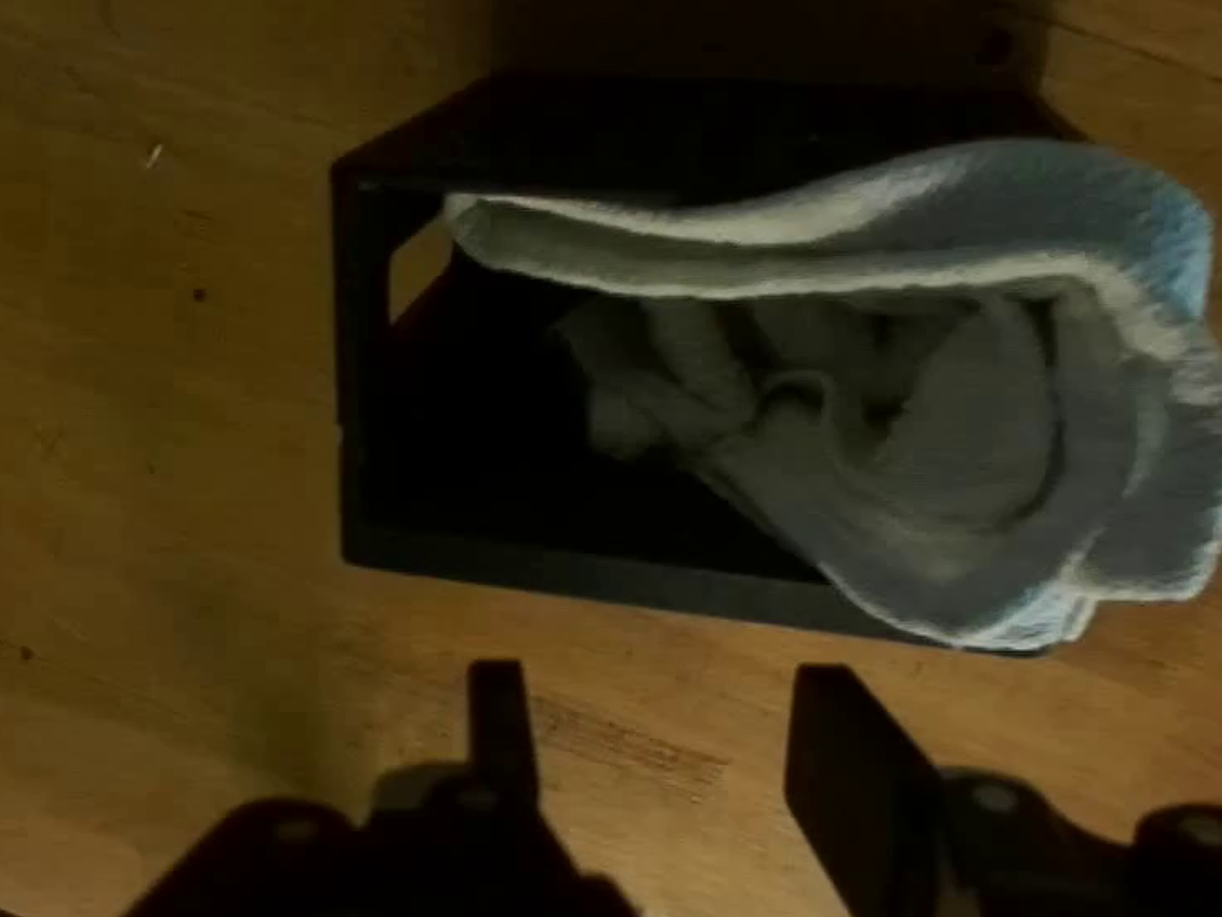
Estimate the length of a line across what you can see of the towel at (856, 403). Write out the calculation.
Actual size ≈ 7.2 cm
Opposite edges: (833, 176), (878, 617)
Size in pixels = √((878 - 833)² + (617 - 176)²) = 443 px
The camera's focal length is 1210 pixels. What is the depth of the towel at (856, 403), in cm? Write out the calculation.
Depth = focal length · actual size / size in pixels = 1210 · 7.2 / 443 = 19.7 cm
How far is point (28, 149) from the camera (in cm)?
36.7
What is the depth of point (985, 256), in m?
0.177
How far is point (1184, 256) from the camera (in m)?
0.175
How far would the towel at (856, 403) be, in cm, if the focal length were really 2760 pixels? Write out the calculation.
Depth = focal length · actual size / size in pixels = 2760 · 7.2 / 443 = 44.9 cm
